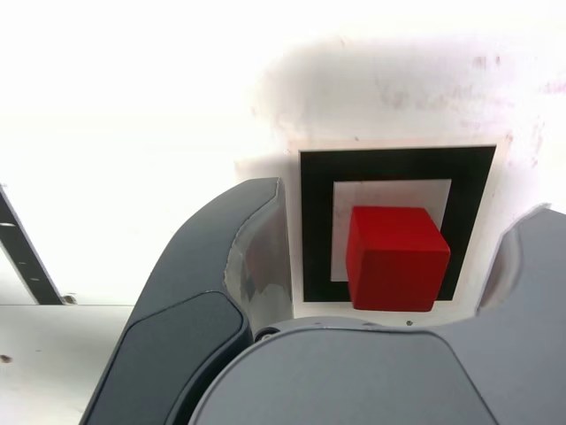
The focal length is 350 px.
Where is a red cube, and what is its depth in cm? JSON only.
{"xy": [395, 256], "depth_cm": 16.0}
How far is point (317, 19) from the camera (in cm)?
14.5
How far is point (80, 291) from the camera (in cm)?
23.6
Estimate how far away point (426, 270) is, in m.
0.163
